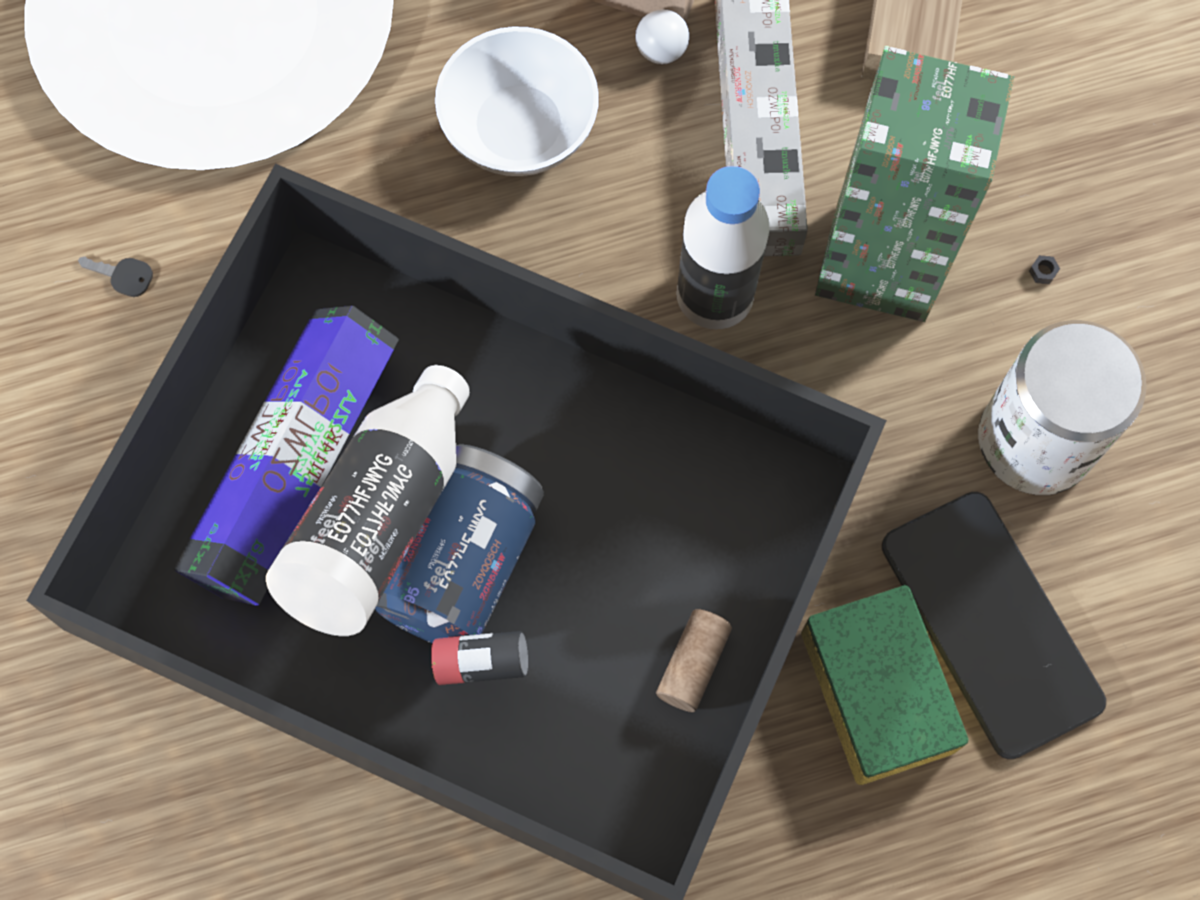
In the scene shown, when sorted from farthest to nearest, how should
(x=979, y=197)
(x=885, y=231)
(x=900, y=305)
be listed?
(x=900, y=305) → (x=885, y=231) → (x=979, y=197)

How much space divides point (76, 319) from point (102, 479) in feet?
0.517

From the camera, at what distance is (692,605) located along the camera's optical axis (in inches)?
42.11

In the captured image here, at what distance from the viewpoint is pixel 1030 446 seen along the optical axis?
1029 millimetres

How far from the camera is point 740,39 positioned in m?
1.153

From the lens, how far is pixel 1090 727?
1051mm

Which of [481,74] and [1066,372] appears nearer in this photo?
[1066,372]

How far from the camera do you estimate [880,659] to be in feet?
3.366

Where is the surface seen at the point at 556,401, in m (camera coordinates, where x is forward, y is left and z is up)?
(1.110, 0.027, 0.030)

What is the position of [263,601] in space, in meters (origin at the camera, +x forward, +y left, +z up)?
(1.068, 0.202, -0.091)

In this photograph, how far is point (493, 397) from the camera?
1111 mm

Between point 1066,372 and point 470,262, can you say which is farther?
point 470,262

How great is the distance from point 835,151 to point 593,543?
31.3 centimetres

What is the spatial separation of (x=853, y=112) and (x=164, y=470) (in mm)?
504

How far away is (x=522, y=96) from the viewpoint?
117.7cm

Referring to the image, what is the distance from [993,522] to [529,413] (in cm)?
29.3

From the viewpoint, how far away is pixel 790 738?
3.438 ft
